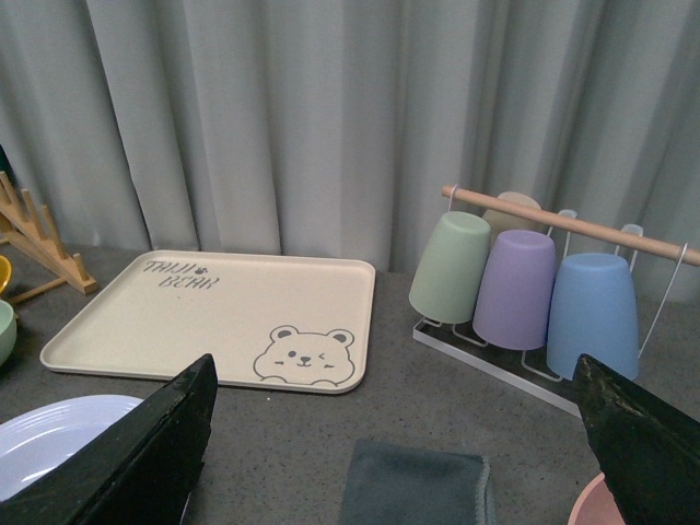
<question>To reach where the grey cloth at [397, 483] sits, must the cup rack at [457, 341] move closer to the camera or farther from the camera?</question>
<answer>closer</answer>
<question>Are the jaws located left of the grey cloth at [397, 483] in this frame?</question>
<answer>Yep.</answer>
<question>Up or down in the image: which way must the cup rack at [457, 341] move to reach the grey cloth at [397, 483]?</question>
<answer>down</answer>
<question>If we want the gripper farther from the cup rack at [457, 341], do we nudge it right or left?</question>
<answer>left</answer>
